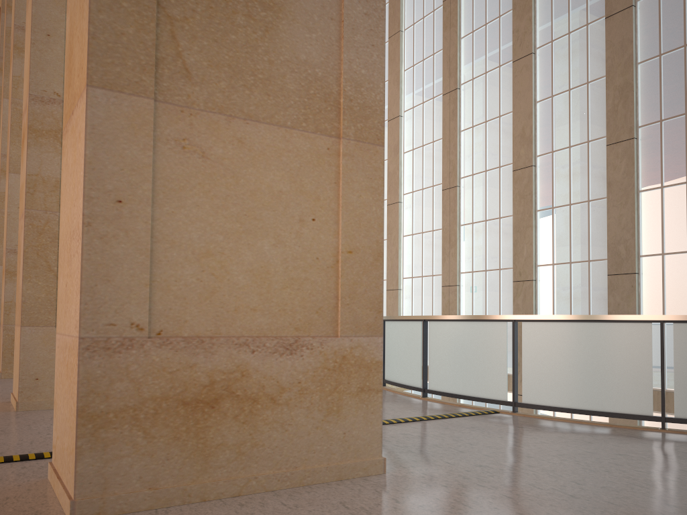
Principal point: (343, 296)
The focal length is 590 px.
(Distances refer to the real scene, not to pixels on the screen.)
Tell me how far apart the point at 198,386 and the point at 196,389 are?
1.0 inches

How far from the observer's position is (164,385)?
16.8ft

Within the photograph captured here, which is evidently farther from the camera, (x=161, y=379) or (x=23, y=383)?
(x=23, y=383)

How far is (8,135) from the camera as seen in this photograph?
1695 centimetres

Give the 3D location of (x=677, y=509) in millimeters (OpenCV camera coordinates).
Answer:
(2920, 1860, 5184)

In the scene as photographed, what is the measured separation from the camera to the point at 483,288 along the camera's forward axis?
782 inches

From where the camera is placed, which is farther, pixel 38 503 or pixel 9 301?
pixel 9 301

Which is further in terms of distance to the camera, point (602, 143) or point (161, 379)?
point (602, 143)

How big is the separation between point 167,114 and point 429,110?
18788mm

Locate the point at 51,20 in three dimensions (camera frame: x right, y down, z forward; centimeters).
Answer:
(-530, -502, 1079)

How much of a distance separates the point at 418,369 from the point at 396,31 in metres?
16.8

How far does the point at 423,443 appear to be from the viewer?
7.91 meters

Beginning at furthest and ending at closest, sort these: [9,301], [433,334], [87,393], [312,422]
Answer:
[9,301], [433,334], [312,422], [87,393]

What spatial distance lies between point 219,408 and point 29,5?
9.76 metres

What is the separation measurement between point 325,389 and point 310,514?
1.37 meters

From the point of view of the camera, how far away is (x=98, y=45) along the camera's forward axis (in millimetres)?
4936

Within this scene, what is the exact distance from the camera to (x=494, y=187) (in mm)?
19573

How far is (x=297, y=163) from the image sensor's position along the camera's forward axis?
593cm

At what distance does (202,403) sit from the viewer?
5.30 m

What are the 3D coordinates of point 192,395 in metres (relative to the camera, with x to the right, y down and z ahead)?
(-1.33, 0.88, 5.26)

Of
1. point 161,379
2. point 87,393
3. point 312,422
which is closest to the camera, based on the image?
point 87,393

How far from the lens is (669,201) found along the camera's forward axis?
48.0 feet

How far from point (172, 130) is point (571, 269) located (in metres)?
14.2
